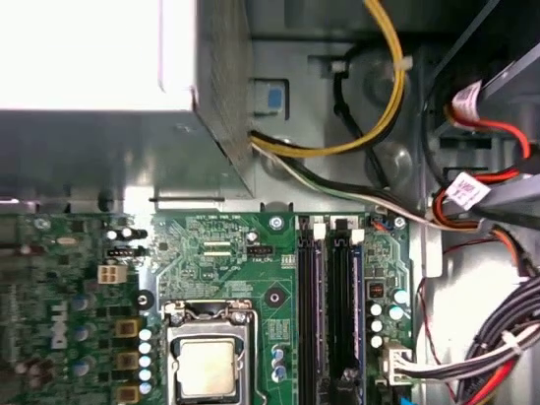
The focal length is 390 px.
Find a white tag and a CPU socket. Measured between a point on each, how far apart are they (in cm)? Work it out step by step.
White tag: pixel (466, 191), depth ≈ 16.1 cm
CPU socket: pixel (209, 369), depth ≈ 21.9 cm
Difference in the image plane ≈ 15.3 cm
Depth difference = 21.9 - 16.1 = 5.8 cm
Distance = √(difference in the image plane² + depth difference²) = √(15.3² + 5.8²) = 16.4 cm
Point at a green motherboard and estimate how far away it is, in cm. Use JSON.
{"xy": [103, 293], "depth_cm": 22.2}
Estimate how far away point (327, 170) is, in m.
0.242
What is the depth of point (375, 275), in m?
0.231
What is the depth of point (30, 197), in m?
0.215
